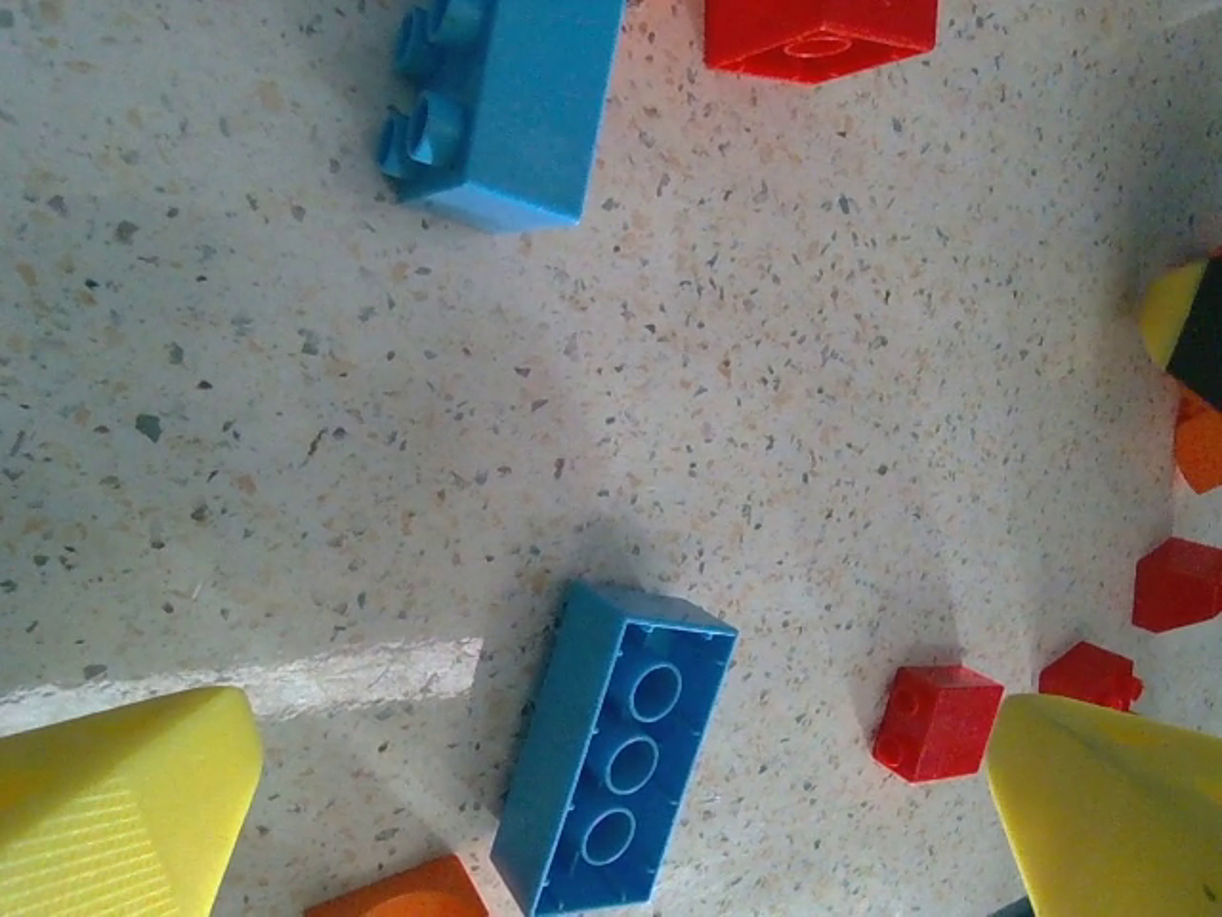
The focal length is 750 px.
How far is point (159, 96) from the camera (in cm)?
10.6
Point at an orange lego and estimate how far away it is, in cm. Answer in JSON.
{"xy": [434, 889], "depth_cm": 15.0}
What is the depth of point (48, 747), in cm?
7.4
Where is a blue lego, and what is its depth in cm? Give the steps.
Pixel: (638, 663)
Edges: (528, 735), (686, 781)
Apparent size = √((686 - 528)² + (781 - 735)²) = 165 px
Real size ≈ 3.5 cm
Depth = focal length · real size / apparent size = 750 · 3.5 / 165 = 15.9 cm
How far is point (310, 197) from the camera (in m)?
0.119
